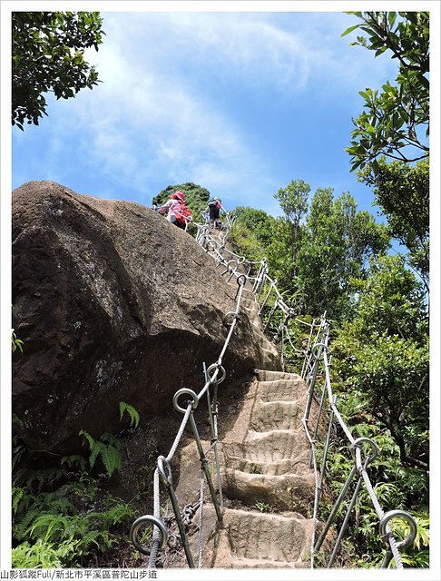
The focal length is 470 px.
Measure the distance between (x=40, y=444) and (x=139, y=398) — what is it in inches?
41.2

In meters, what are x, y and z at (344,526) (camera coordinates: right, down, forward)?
(0.60, 1.15, 2.29)

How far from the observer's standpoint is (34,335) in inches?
152

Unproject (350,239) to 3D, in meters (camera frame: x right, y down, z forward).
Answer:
(2.91, -1.15, 10.50)

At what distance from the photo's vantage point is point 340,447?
16.1 feet

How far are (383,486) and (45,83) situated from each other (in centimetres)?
546

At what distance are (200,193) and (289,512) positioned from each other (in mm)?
20783

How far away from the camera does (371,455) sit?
237cm

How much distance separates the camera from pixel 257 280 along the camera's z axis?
884cm

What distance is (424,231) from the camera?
9.05 metres

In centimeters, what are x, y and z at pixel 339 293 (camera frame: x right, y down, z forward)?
(246, 7, 969)

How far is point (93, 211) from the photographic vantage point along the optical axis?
4.61 meters

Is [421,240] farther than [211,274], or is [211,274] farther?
[421,240]

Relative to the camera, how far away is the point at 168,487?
2158mm

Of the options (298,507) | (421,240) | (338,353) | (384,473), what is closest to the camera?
(298,507)

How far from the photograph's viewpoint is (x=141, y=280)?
496 cm

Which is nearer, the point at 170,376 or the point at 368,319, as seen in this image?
the point at 170,376

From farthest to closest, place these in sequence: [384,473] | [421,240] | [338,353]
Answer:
[421,240], [338,353], [384,473]

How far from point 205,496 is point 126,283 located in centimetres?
206

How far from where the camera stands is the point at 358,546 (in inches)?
148

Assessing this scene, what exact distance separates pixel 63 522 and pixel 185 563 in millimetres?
965

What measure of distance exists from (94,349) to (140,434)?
1.10 m

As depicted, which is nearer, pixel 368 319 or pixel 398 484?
pixel 398 484
